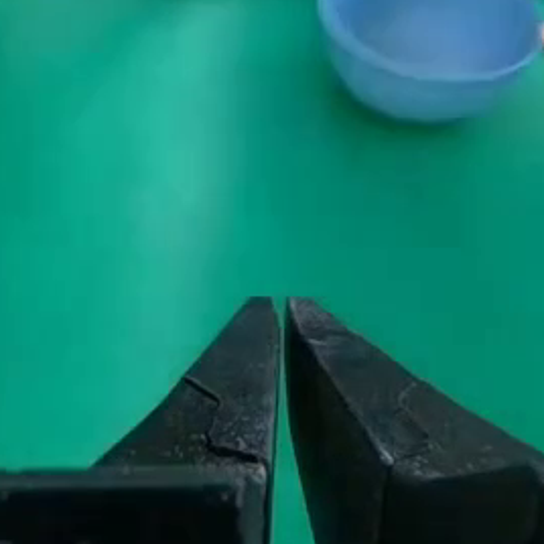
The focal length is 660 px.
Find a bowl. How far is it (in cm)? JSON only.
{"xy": [429, 19], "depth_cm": 49.3}
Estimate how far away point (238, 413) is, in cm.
6.8
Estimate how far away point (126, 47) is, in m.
0.518
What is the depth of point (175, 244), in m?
0.396
